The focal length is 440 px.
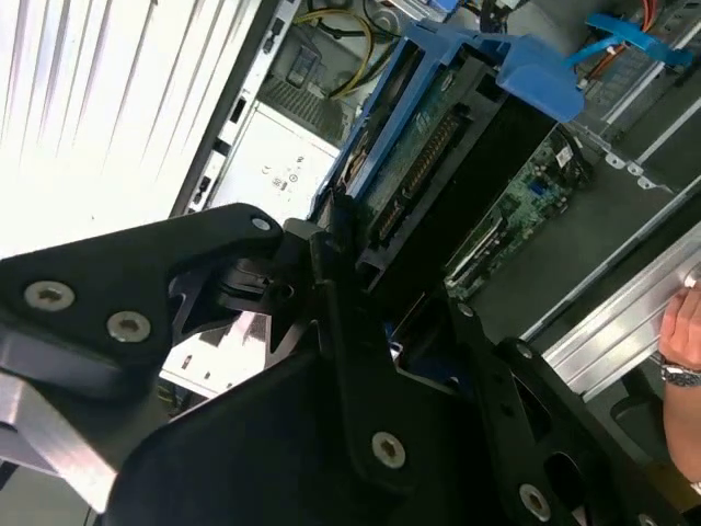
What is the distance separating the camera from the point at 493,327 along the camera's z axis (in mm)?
474

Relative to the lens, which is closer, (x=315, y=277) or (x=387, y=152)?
(x=315, y=277)

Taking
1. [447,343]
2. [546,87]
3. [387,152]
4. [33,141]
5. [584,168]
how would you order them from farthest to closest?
[33,141]
[584,168]
[387,152]
[447,343]
[546,87]

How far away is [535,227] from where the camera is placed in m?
0.514

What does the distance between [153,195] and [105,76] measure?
14.4 cm

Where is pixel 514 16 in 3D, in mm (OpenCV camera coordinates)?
(163, -239, 422)

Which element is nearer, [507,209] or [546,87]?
[546,87]

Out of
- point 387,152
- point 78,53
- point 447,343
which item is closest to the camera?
point 447,343

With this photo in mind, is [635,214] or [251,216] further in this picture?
[635,214]

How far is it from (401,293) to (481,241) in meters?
0.352

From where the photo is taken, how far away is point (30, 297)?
0.209ft

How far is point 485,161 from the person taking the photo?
0.105 m

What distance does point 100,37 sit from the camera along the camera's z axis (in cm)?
45.9

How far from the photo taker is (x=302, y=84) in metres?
0.319

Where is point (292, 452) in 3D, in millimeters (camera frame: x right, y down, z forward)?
(-8, 29, 65)

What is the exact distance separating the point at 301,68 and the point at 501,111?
0.250m

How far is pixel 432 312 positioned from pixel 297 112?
27.1 cm

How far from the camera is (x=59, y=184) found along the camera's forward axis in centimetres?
55.3

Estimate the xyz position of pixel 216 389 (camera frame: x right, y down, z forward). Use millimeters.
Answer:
(-223, 217, 733)

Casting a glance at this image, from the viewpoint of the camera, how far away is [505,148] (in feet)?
0.339

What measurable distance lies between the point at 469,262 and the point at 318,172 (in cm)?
20.7

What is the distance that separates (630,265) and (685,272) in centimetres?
28.1

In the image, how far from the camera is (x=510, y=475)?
7.0cm
